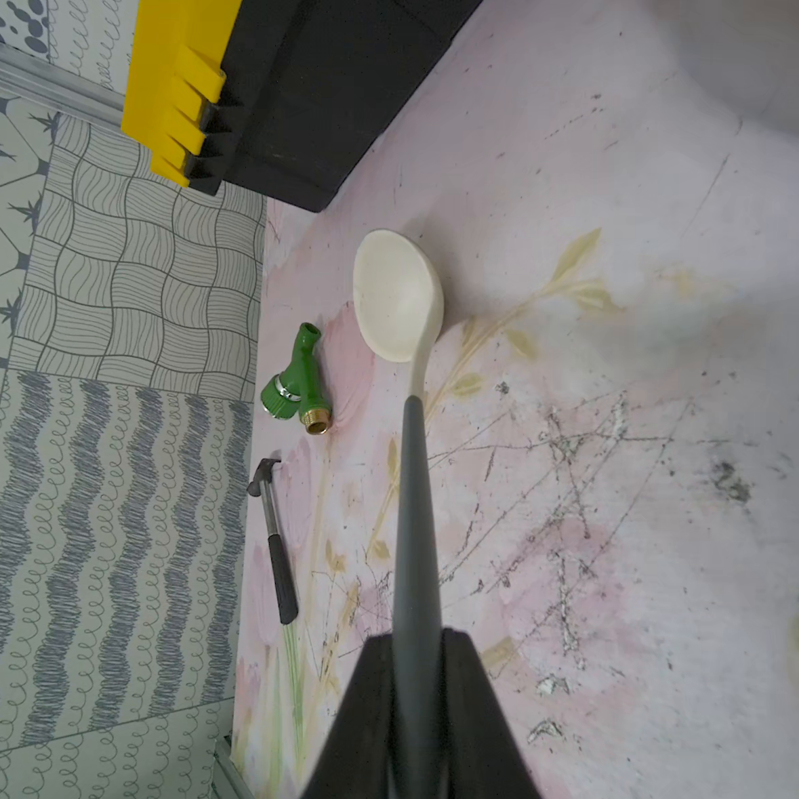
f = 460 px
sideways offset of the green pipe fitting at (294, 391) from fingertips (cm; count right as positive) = -11.5
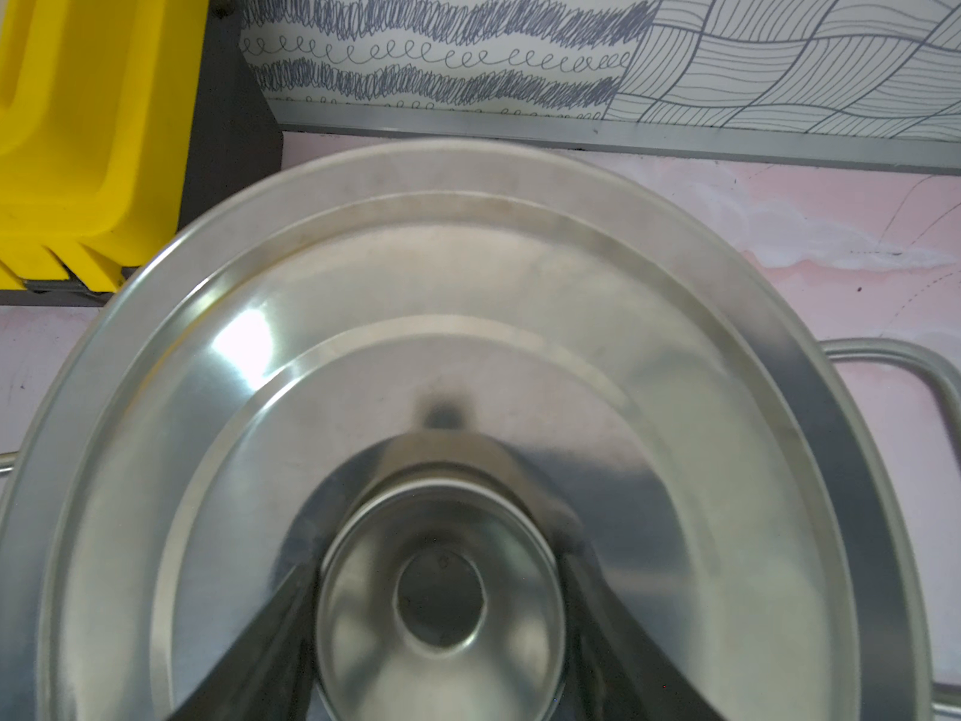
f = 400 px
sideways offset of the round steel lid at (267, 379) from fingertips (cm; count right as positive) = -5.2
